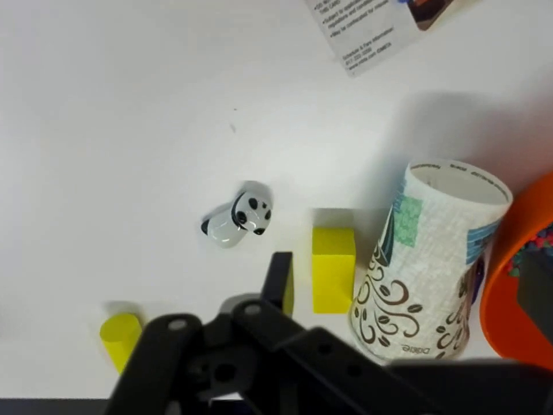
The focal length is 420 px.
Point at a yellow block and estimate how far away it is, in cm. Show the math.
Location: (334, 251)
Edges: (311, 270), (354, 270)
Apparent size = 354 - 311 = 43 px
Actual size: about 3.0 cm
Distance from the camera = focal length * actual size / apparent size = 420 * 3.0 / 43 = 29.3 cm
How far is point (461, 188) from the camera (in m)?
0.233
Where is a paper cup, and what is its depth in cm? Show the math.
Location: (409, 312)
Edges: (376, 246), (472, 277)
Apparent size = sqrt((472 - 376)^2 + (277 - 246)^2) = 101 px
Actual size: about 5.9 cm
Distance from the camera = focal length * actual size / apparent size = 420 * 5.9 / 101 = 24.5 cm
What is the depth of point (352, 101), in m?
0.246
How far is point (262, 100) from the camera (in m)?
0.245
